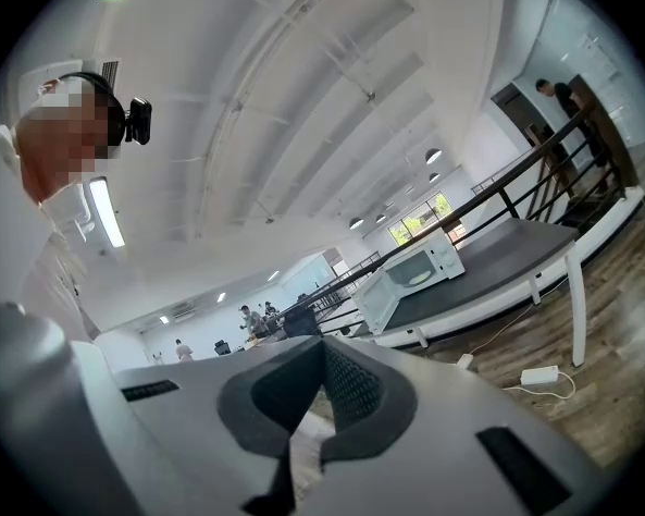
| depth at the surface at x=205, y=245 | 11 feet. |
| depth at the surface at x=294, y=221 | 18 feet. |
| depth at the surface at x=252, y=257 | 14 feet. |
